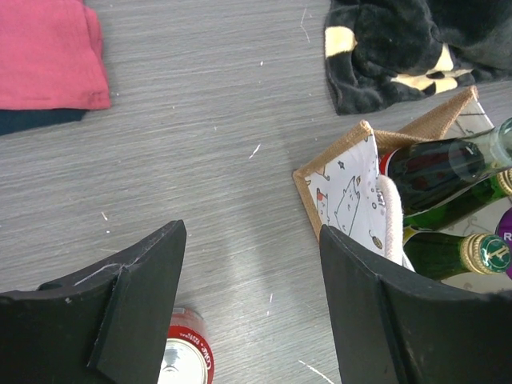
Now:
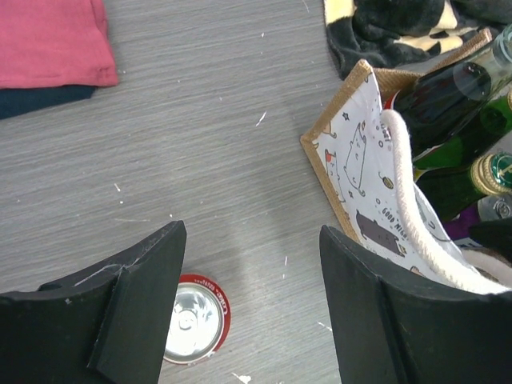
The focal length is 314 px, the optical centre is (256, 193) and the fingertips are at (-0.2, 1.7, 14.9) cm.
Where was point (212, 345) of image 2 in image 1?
out of view
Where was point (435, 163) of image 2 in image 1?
[427, 224]
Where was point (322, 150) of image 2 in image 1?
[313, 187]
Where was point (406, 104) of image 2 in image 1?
[401, 168]
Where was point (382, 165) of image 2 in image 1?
[373, 224]
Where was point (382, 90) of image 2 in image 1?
[380, 147]
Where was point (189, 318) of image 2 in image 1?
[171, 375]
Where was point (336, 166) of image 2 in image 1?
[327, 207]
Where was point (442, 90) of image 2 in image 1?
[436, 165]
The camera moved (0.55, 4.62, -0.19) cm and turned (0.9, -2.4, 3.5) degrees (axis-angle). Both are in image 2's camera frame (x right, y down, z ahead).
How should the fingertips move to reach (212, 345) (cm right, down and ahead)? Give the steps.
Same point in image 1: out of view, so can't triangulate
Depth by eye ≈ 22.1 cm
Right of the camera = (x - centre x) × depth / focal length = (212 - 256) × 22.1 / 314 = -3.1 cm
Down from the camera = (y - centre y) × depth / focal length = (345 - 193) × 22.1 / 314 = 10.7 cm
From the fingertips = (right, down, depth) - fingertips = (-3.1, 10.7, 22.1) - (-0.2, 1.7, 14.9) = (-2.9, 9.0, 7.2) cm
Between the fingers? no
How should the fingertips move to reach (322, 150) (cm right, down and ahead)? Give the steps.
Same point in image 1: (313, 187)
Lens distortion: small
Without the rotation = (313, 187) rotated by (-0.9, 2.4, -3.5) degrees = (326, 188)
Shift in y = 188 - 150 = 38 px
Pixels from centre = 188 - 193 = -5 px
Depth = (focal length × move down - pixels from centre × move ahead) / shift = (314 × 4.62 - (-5) × (-0.19)) / 38 = (1450.68 - 0.95) / 38 = 1449.73 / 38 = 38.2 cm
Right of the camera = (x - centre x) × depth / focal length = (322 - 256) × 38.2 / 314 = 8.0 cm
Down from the camera = (y - centre y) × depth / focal length = (150 - 193) × 38.2 / 314 = -5.2 cm
From the fingertips = (right, down, depth) - fingertips = (8.0, -5.2, 38.2) - (-0.2, 1.7, 14.9) = (8.2, -6.9, 23.3) cm
Between the fingers? no
